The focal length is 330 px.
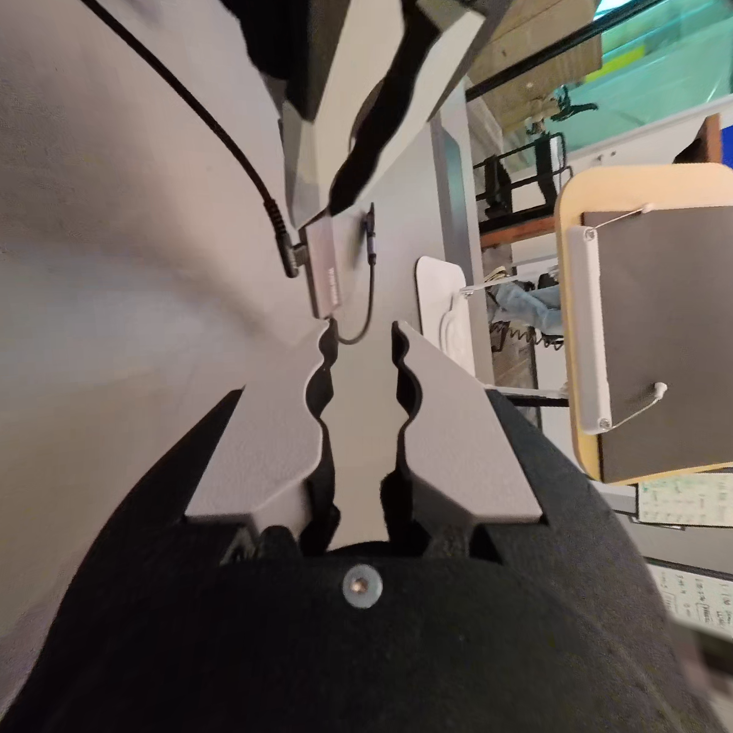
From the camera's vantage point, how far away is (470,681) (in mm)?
42

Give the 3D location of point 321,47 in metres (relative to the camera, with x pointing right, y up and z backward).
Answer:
(-0.013, 0.090, -0.091)

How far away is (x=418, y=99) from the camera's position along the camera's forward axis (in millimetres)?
133

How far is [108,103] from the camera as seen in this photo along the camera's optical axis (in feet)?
0.52

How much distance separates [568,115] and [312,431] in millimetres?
5704

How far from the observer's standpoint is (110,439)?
0.509 ft

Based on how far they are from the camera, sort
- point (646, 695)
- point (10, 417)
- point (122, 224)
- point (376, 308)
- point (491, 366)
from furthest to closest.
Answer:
point (491, 366) > point (376, 308) > point (122, 224) > point (10, 417) > point (646, 695)

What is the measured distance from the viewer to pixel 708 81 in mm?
3261

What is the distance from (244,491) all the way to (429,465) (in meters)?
0.04

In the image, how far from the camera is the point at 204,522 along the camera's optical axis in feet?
0.21

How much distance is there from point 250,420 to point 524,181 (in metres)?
2.12

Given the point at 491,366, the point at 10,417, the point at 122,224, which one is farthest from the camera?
the point at 491,366

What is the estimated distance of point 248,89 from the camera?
22.3cm

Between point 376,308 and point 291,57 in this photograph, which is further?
point 376,308

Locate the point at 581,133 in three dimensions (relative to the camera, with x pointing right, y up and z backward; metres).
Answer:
(2.701, 2.937, -4.093)

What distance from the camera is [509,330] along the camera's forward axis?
3060 millimetres

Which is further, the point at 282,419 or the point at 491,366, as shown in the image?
the point at 491,366

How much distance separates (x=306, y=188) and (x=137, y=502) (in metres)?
0.13

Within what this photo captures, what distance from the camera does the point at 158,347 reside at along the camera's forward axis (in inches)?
6.80

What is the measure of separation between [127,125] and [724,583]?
78.93 inches

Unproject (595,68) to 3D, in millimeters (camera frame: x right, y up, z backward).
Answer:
(2034, 2646, -2871)

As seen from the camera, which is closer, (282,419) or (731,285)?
(282,419)

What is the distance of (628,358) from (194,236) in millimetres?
418
